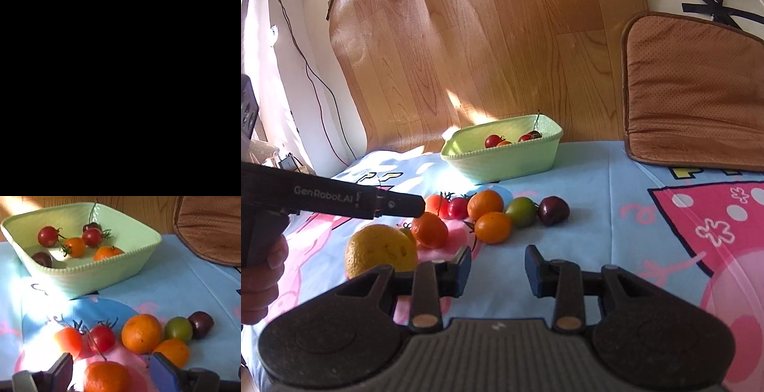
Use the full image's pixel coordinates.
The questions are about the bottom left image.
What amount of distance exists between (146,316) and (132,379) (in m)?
0.059

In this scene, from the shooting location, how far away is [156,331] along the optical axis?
22.6 cm

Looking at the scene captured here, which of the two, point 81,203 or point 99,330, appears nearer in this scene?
point 99,330

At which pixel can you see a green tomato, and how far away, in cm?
(179, 329), 23.9 cm

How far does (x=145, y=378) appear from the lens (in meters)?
0.217

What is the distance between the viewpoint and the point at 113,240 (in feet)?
1.279

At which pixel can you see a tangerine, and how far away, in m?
(108, 380), 0.177 m

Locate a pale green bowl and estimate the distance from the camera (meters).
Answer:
(81, 276), 0.257 meters

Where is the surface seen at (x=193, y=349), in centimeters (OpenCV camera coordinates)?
(7.4, 5.6, 25.1)

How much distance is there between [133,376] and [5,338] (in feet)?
0.417

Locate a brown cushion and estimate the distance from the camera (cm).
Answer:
(239,200), 48.5 cm

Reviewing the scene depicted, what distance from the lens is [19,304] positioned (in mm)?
267

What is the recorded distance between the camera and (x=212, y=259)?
39.4 centimetres

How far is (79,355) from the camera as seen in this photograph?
0.726 ft

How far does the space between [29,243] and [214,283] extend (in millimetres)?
276

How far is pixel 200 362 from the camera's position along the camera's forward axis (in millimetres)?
238

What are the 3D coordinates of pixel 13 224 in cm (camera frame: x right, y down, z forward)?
(-15.2, -10.1, 33.6)

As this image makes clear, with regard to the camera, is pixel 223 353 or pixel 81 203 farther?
pixel 81 203

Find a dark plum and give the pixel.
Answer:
[200, 325]

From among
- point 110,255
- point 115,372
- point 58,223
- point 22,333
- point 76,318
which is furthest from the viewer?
point 58,223

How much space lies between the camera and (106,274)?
286 millimetres

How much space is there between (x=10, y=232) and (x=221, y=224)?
0.410m
